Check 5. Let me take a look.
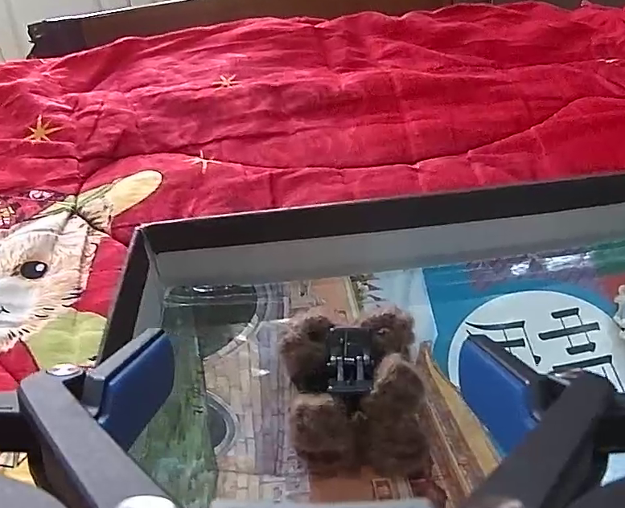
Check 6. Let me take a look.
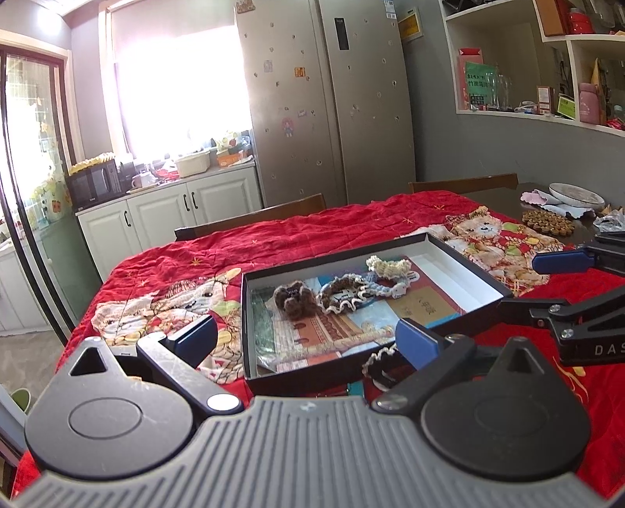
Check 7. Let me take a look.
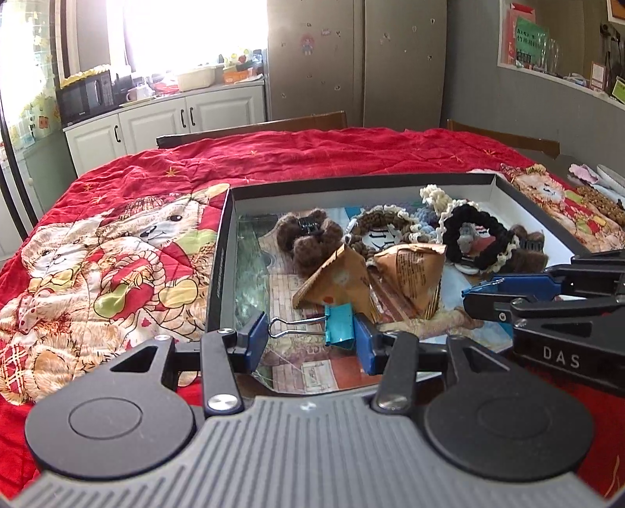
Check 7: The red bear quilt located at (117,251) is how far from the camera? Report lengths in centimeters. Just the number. 25.4
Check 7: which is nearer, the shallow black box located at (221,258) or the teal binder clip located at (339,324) teal binder clip
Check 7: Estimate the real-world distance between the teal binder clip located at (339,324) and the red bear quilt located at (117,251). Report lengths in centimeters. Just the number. 23.9
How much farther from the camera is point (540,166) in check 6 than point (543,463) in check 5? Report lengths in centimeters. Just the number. 74.6
